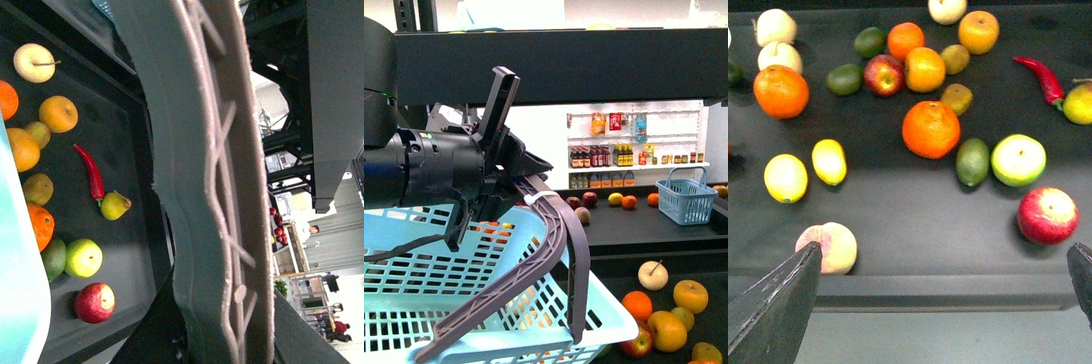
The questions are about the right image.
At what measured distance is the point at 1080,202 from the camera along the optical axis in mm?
482

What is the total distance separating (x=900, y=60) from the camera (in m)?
0.64

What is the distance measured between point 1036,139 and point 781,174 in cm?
44.6

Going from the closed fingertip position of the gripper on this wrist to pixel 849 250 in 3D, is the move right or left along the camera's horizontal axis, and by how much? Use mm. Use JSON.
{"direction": "left", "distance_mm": 96}

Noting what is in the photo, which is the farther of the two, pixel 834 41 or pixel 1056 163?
pixel 834 41

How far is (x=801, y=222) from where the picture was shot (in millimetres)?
496

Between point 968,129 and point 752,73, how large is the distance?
497 mm

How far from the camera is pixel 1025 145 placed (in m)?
0.48

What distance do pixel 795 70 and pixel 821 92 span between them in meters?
0.06

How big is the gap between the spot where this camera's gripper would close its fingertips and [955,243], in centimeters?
37.5

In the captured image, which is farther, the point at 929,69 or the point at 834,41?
the point at 834,41

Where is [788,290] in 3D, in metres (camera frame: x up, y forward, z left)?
(-0.028, 0.078, 0.031)

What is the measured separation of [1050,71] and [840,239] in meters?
0.52

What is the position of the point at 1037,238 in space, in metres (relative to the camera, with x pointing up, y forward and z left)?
(-0.082, 0.431, -0.185)

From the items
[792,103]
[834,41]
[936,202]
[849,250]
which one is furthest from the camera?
[834,41]

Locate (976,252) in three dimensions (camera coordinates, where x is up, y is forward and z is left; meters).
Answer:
(-0.107, 0.455, -0.101)

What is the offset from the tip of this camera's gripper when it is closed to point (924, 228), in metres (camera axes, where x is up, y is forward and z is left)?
(-0.050, 0.379, -0.012)

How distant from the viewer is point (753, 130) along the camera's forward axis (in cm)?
59.7

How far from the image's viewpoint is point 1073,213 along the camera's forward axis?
1.387ft

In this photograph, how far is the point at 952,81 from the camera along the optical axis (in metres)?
0.64

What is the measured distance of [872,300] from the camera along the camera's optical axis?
38.8 cm

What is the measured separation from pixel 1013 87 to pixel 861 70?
31.3cm

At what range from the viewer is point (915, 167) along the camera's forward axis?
1.750ft

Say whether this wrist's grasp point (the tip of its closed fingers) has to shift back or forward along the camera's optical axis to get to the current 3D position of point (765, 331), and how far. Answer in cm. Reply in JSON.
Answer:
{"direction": "back", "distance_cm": 3.1}

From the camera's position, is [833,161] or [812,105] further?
[812,105]

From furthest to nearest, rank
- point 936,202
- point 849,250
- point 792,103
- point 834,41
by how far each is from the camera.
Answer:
1. point 834,41
2. point 792,103
3. point 936,202
4. point 849,250

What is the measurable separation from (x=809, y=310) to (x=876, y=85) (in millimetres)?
536
